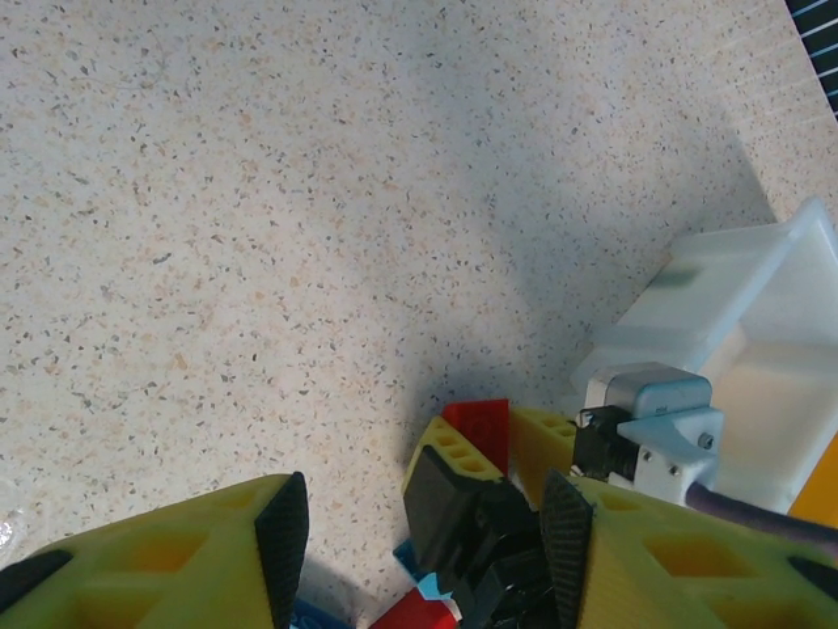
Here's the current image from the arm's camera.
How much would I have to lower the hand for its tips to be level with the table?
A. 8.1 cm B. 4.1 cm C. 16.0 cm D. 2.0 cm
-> C
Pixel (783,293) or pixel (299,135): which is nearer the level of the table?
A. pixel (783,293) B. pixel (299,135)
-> B
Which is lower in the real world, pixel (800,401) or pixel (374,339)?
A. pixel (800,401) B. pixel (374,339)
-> B
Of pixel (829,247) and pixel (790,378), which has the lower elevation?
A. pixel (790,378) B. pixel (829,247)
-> A
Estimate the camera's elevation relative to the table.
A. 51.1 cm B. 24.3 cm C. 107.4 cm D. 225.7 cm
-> B
